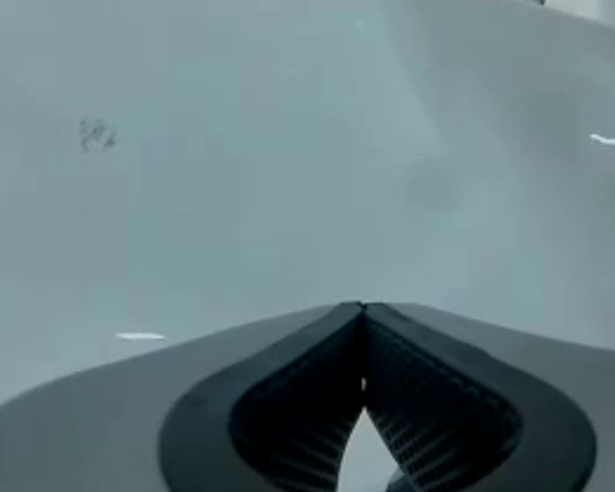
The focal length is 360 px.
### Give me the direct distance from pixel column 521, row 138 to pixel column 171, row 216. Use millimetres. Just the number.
343

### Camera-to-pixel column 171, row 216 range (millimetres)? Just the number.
354

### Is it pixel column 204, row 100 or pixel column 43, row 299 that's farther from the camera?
pixel column 43, row 299

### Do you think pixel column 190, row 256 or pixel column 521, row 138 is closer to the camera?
pixel column 521, row 138

